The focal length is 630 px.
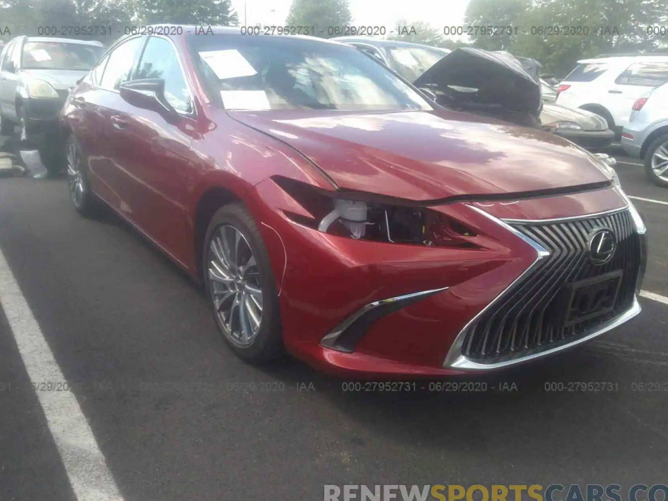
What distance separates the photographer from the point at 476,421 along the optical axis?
260cm

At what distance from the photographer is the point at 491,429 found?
100 inches

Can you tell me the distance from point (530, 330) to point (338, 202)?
2.86ft

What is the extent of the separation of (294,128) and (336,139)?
0.91ft

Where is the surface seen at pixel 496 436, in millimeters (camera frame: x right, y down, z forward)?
(646, 740, 2500)

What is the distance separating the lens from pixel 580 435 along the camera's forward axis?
2.52 m

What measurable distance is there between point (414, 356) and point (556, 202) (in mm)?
807

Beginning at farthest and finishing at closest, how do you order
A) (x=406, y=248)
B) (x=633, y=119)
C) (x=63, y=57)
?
(x=63, y=57), (x=633, y=119), (x=406, y=248)

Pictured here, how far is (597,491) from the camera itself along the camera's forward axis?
222 centimetres

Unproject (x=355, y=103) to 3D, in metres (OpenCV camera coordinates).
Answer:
(0.13, -0.86, 3.65)

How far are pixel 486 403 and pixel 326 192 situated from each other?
1.18 metres

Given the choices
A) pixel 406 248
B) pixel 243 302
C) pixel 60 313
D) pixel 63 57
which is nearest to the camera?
pixel 406 248

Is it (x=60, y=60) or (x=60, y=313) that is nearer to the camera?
(x=60, y=313)

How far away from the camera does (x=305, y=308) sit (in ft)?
7.99

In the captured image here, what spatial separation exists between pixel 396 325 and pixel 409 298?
12 cm

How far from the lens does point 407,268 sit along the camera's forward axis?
7.24 feet

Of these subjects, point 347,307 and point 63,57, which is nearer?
point 347,307

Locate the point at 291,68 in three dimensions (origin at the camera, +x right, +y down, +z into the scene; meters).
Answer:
(-0.25, -1.08, 3.70)

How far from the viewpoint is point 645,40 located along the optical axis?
33010 mm

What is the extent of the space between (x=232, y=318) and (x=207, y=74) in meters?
1.37

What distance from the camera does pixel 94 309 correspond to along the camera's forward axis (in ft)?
11.9

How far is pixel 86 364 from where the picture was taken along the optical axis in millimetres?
3005
